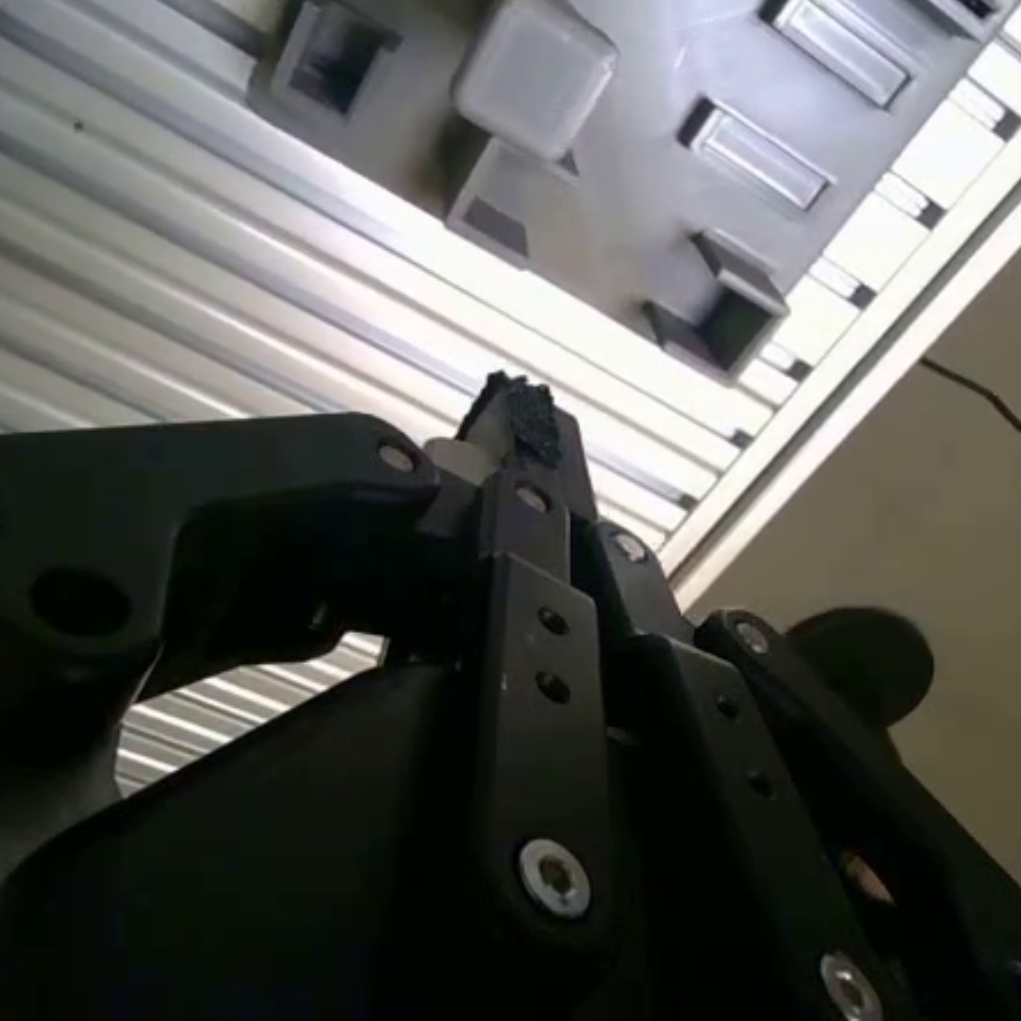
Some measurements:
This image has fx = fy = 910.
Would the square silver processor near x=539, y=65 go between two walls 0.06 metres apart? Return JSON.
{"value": true}

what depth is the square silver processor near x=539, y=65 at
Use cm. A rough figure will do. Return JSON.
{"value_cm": 19}

